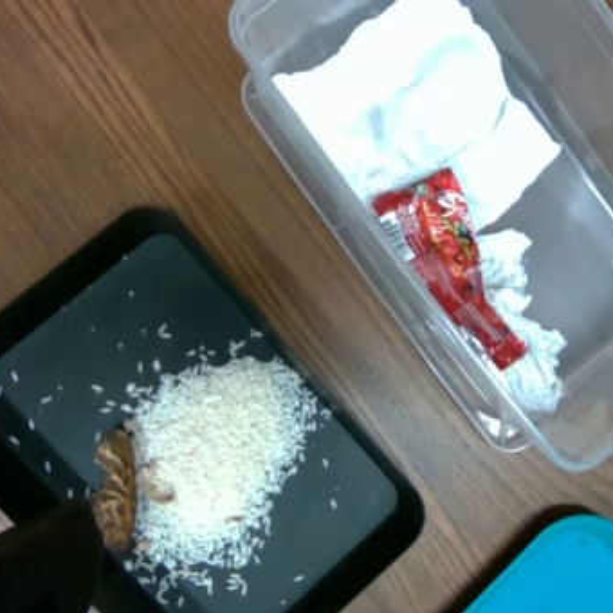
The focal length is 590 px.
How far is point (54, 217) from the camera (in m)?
0.377
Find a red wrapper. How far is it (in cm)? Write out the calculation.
Position in the image: (422, 213)
Opposite edges: (413, 186), (479, 342)
Span in the image = √((479 - 413)² + (342 - 186)²) = 169 px
Physical span ≈ 11.0 cm
Depth = focal length × physical span / span in the image = 590 × 11.0 / 169 = 38.4 cm
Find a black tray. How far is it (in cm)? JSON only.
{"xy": [74, 336], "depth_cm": 37.7}
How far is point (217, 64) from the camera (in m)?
0.395
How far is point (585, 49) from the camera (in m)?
0.367
